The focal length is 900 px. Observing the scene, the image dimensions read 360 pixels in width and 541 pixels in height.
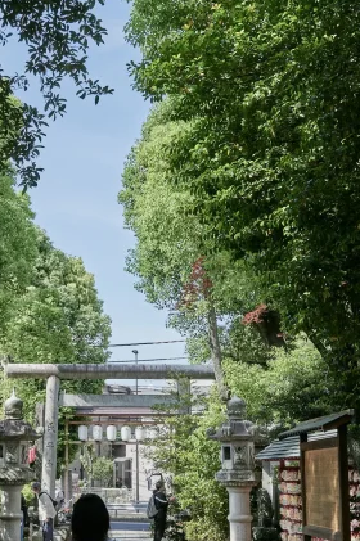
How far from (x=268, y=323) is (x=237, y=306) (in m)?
1.16

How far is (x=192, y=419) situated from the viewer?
2056 centimetres

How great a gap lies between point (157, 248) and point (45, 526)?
7464 millimetres

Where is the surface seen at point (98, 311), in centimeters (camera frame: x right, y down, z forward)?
(-393, 198, 4307)

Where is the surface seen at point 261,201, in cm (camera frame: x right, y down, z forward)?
(84, -71, 939)

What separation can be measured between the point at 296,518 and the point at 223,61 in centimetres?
895

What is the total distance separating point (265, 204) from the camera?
942 centimetres

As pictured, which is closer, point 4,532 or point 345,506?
point 345,506

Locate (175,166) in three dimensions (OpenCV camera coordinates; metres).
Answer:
(-0.06, -1.34, 11.69)

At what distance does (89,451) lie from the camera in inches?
1979

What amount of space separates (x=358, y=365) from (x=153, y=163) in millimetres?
13290

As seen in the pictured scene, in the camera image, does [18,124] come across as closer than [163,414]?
Yes

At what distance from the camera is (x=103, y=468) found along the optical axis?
5581cm

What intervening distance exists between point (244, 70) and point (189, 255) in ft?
39.0

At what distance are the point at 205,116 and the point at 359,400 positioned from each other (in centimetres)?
358

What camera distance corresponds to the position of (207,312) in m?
24.1

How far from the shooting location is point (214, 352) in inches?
940

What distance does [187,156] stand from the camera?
11.4 meters

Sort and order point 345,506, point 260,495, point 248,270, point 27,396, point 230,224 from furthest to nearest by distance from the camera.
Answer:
point 27,396, point 260,495, point 248,270, point 230,224, point 345,506

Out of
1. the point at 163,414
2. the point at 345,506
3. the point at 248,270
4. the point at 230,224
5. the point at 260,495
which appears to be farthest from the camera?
the point at 163,414

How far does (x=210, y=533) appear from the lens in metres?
18.2

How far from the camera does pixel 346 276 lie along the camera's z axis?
7186 mm

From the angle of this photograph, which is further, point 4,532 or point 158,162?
point 158,162
